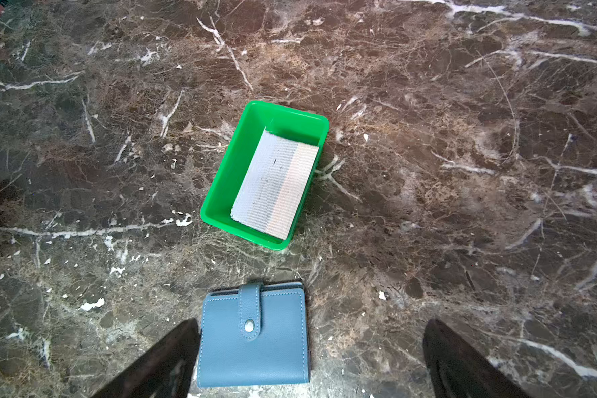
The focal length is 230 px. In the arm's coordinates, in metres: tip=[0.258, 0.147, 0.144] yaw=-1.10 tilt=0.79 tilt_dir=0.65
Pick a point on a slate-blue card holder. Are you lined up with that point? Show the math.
Slate-blue card holder: pixel (254, 325)
Spot straight below the gripper: (331, 302)
Error right in the image ≈ -0.072 m
Error up in the image ≈ -0.017 m
Image right, in the arm's axes = (cos(yaw), sin(yaw)) = (cos(-1.10), sin(-1.10)) = (0.454, -0.891)
Image up, in the arm's axes = (-sin(yaw), cos(yaw)) = (0.891, 0.454)
Move = error right · image right + error up · image up = -0.072 · (0.454, -0.891) + (-0.017) · (0.891, 0.454) = (-0.048, 0.056) m
New position = tip + move = (0.258, 0.147) + (-0.048, 0.056) = (0.210, 0.203) m
Length of the move = √((-0.048)² + 0.056²) = 0.074 m
Lined up (within 0.02 m)? 0.074 ≥ 0.02, so no
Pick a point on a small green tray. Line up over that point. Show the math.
Small green tray: pixel (299, 126)
Spot straight below the gripper: (331, 302)
Error right in the image ≈ -0.026 m
Error up in the image ≈ 0.167 m
Image right, in the arm's axes = (cos(yaw), sin(yaw)) = (cos(-1.10), sin(-1.10)) = (0.454, -0.891)
Image up, in the arm's axes = (-sin(yaw), cos(yaw)) = (0.891, 0.454)
Move = error right · image right + error up · image up = -0.026 · (0.454, -0.891) + 0.167 · (0.891, 0.454) = (0.137, 0.099) m
New position = tip + move = (0.258, 0.147) + (0.137, 0.099) = (0.395, 0.246) m
Length of the move = √(0.137² + 0.099²) = 0.169 m
Lined up before moving (within 0.02 m)? 0.169 ≥ 0.02, so no
